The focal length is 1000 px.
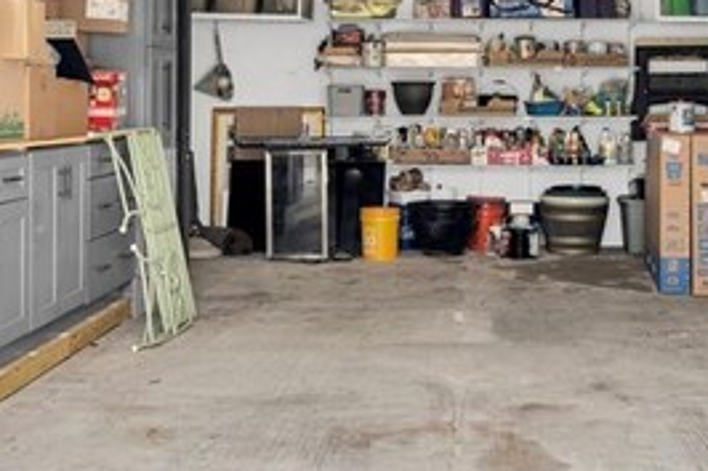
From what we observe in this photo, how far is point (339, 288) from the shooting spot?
22.5ft

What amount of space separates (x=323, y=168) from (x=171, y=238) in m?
2.44

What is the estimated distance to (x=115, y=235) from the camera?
6.33 metres

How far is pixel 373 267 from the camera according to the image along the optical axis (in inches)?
304

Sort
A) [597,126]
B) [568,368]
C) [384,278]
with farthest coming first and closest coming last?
[597,126] → [384,278] → [568,368]

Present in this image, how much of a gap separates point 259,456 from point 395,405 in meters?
0.74

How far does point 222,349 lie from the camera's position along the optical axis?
524cm

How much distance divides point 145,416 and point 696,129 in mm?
4613

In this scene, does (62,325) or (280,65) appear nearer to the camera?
(62,325)

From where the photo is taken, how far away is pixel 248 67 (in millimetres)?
8800

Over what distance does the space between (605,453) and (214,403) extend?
1.64 meters

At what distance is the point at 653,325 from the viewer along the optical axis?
559 centimetres

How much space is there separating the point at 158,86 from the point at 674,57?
436 centimetres

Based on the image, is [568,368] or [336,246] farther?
[336,246]

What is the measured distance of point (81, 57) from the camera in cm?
603

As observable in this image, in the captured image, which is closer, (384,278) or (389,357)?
(389,357)

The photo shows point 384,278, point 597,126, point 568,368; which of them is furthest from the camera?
point 597,126

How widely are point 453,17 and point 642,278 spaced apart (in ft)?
9.15

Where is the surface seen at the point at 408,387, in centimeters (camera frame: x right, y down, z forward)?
(25, 66, 447)

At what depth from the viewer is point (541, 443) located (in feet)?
12.1

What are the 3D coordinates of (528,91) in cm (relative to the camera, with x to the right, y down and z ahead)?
(153, -126, 859)

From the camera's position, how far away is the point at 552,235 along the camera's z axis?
27.1ft

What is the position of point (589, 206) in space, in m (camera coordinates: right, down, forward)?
(1.94, -0.24, 8.10)
